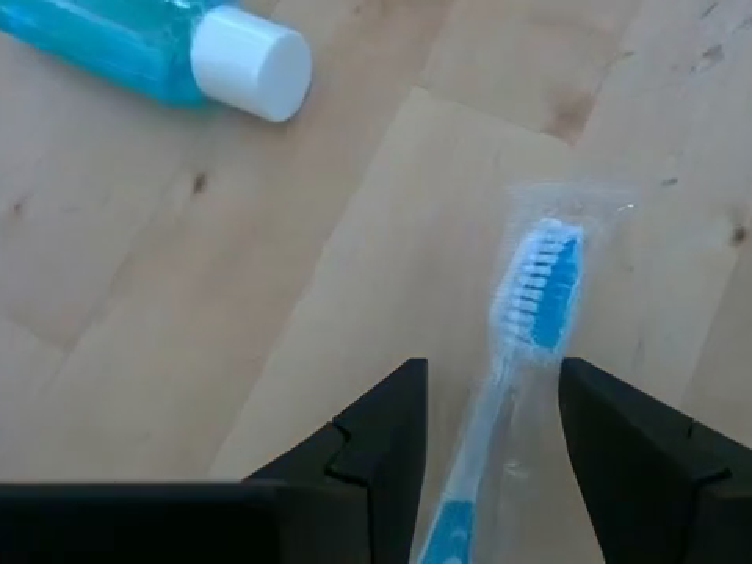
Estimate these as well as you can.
### Which way and how far, on each of its three axes, should the hand travel to reach the wrapped toothbrush at [527, 339] (mm)? Write numbers in words.
Right by eight millimetres / up by seven millimetres / forward by three millimetres.

